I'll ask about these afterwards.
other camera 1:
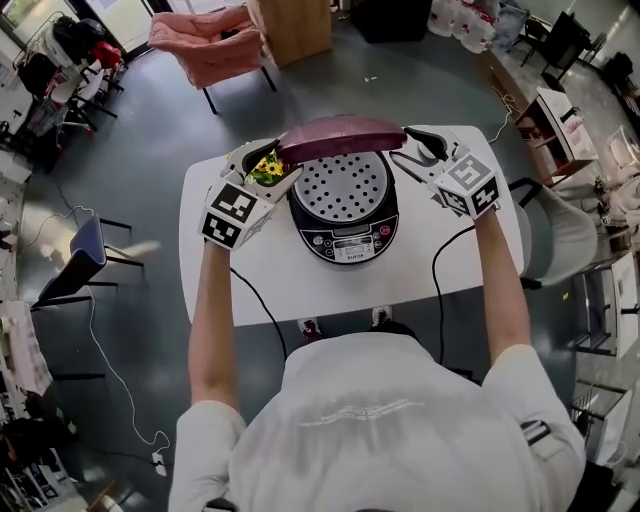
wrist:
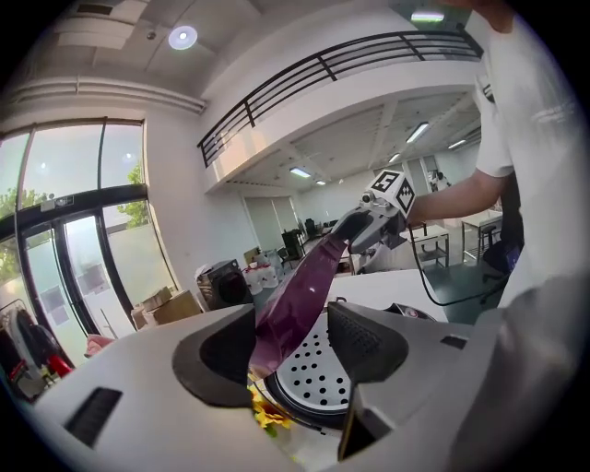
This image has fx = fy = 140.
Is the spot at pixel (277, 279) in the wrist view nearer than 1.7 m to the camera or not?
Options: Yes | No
No
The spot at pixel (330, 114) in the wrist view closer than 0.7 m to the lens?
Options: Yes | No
No
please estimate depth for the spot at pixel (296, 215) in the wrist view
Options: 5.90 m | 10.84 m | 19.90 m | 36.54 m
5.90 m
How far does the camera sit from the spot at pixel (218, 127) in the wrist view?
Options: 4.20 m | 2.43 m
2.43 m
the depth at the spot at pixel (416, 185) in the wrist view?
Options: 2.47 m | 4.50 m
4.50 m
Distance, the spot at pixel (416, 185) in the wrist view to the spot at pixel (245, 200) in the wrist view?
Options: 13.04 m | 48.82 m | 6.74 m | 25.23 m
6.74 m
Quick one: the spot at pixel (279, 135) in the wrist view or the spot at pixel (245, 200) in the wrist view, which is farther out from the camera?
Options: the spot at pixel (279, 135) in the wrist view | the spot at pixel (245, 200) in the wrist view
the spot at pixel (245, 200) in the wrist view
